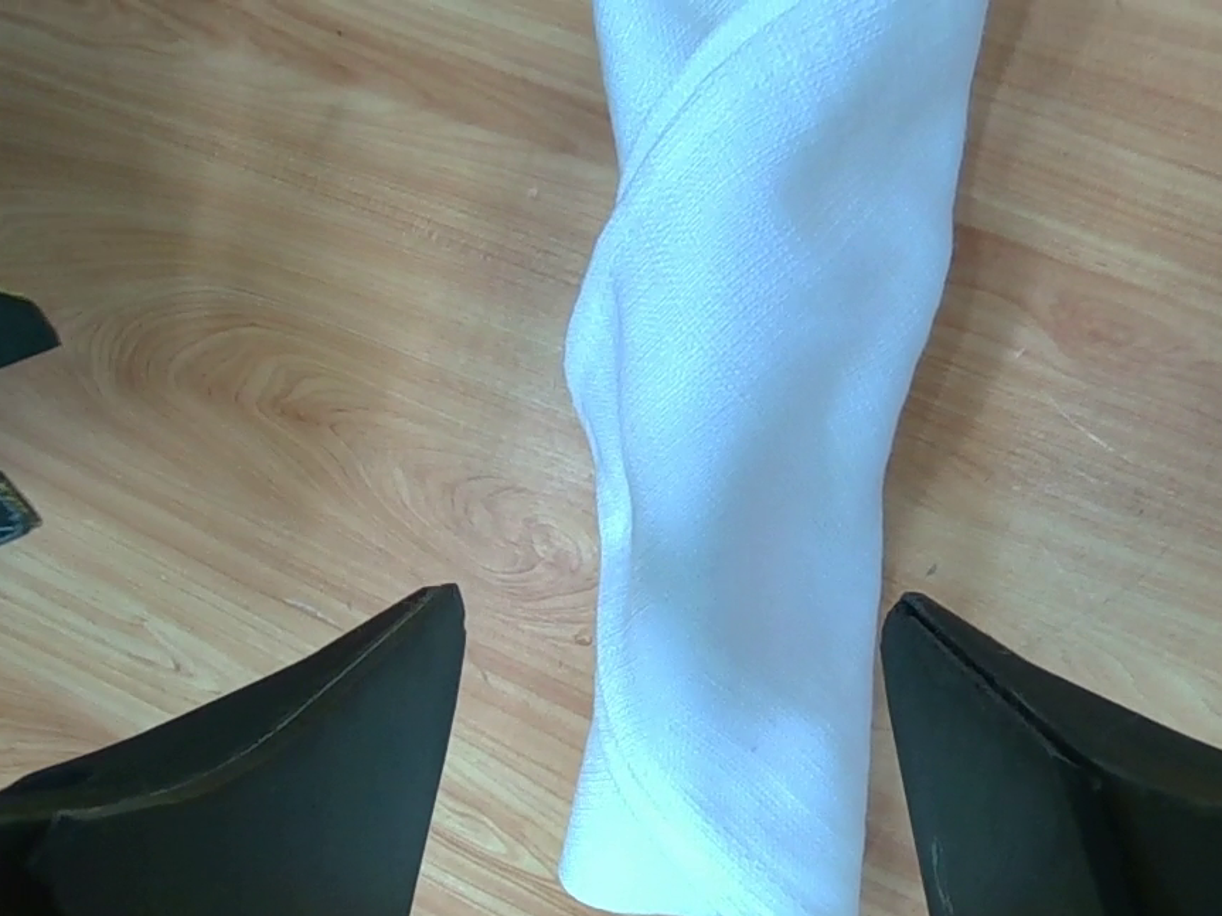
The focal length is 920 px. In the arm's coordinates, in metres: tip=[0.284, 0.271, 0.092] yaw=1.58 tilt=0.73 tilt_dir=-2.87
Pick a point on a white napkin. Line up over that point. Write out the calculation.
White napkin: pixel (786, 101)
Where the gripper would land: (704, 568)
Error right in the picture ≈ 0.016 m
Error up in the picture ≈ 0.084 m
Picture right, in the arm's axes = (cos(yaw), sin(yaw)) = (cos(1.58), sin(1.58)) = (-0.009, 1.000)
Picture up, in the arm's axes = (-sin(yaw), cos(yaw)) = (-1.000, -0.009)
Move = error right × picture right + error up × picture up = 0.016 × (-0.009, 1.000) + 0.084 × (-1.000, -0.009) = (-0.084, 0.015) m
New position = tip + move = (0.284, 0.271) + (-0.084, 0.015) = (0.200, 0.286) m
Length of the move = √((-0.084)² + 0.015²) = 0.085 m
Already lined up (within 0.02 m)? 0.085 ≥ 0.02, so no
